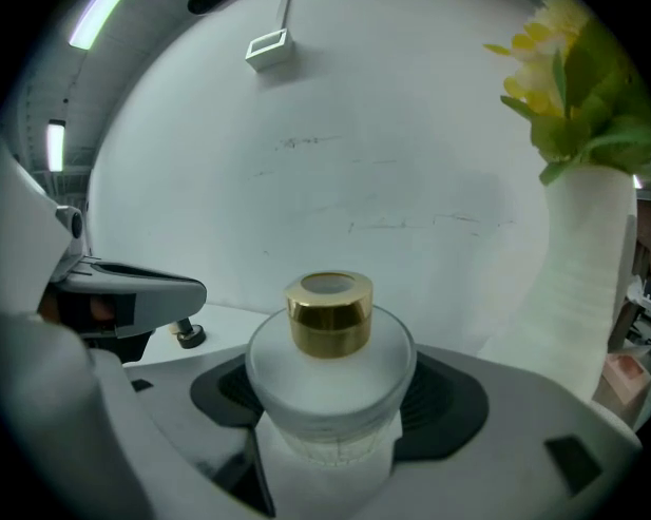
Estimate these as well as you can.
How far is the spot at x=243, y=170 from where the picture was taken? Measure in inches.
About 10.2 in
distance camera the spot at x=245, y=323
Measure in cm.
About 27.6 cm
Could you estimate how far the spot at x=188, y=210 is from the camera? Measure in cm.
About 31.2 cm
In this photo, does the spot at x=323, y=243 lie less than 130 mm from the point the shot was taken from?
No
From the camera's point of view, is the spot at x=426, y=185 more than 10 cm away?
Yes
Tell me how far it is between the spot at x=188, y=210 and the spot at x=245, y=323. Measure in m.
About 0.303 m
